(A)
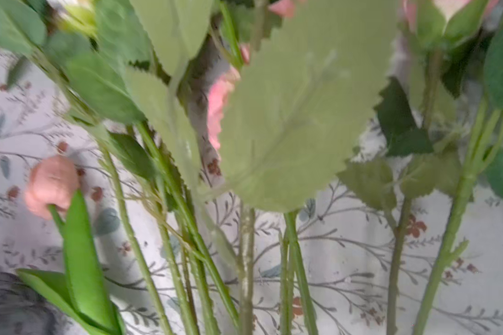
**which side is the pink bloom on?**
Left

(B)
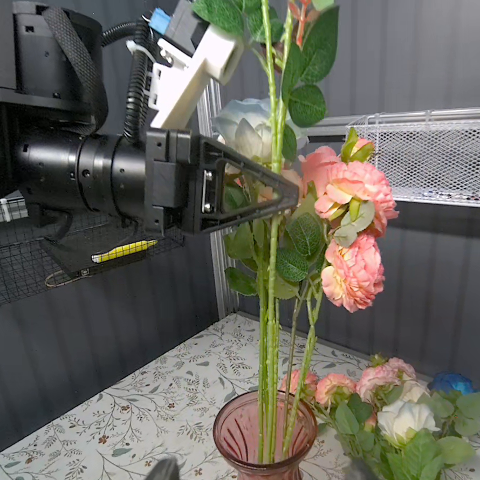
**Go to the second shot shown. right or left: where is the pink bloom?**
Right

